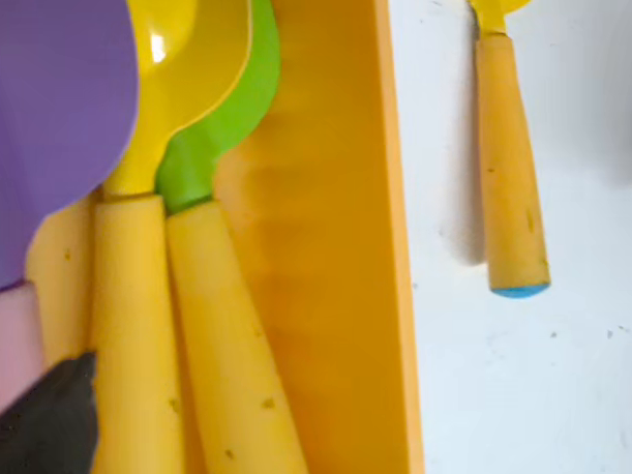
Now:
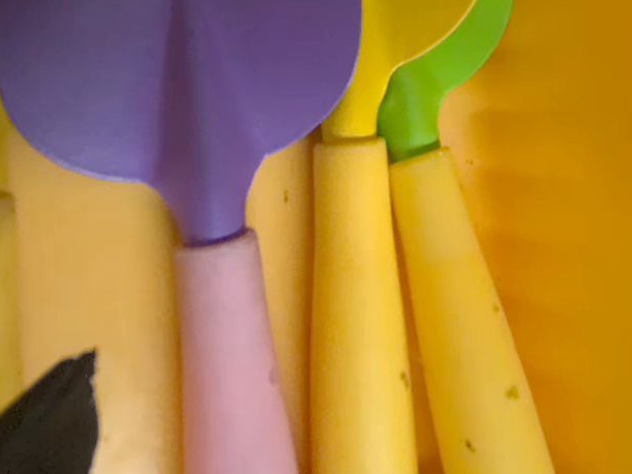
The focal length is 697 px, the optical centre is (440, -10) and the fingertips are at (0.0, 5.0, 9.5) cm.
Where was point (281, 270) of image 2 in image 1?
[59, 316]
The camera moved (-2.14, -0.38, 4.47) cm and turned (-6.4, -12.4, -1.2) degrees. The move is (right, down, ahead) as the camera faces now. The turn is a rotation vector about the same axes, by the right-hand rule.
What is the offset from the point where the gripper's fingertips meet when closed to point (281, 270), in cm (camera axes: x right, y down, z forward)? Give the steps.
In image 1: (59, 316)
Lens distortion: small
Corrected for the turn = (59, 316) rotated by (6.4, 12.4, 1.2) degrees = (243, 197)
Shift in y = 197 - 270 = -73 px
Pixels from centre = 197 - (-10) = 207 px
Depth = (focal length · move down - pixels from centre · move ahead) / shift = (697 · (-0.38) - 207 · 4.47) / (-73) = (-264.86 - 925.29) / (-73) = -1190.15 / (-73) = 16.3 cm
Right of the camera ≈ -3.7 cm
Down from the camera ≈ 6.1 cm
From the fingertips = (right, down, depth) - fingertips = (-3.7, 6.1, 16.3) - (0.0, 5.0, 9.5) = (-3.7, 1.1, 6.8) cm
Would closing now pinch that exact spot? no
